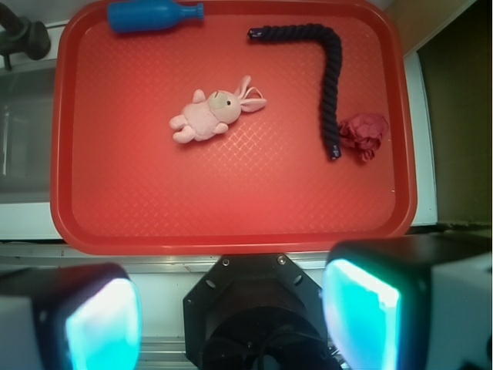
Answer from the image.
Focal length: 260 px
Prompt: Does the paper located at (363,136) stretch wider than 20 millimetres? Return a boolean.
Response: True

Prompt: What distance is the paper located at (363,136) from the camera at, in mm?
Response: 260 millimetres

Prompt: What's the length of the vector from the tray located at (193,193) to the paper located at (363,136), in mm?
Response: 193 millimetres

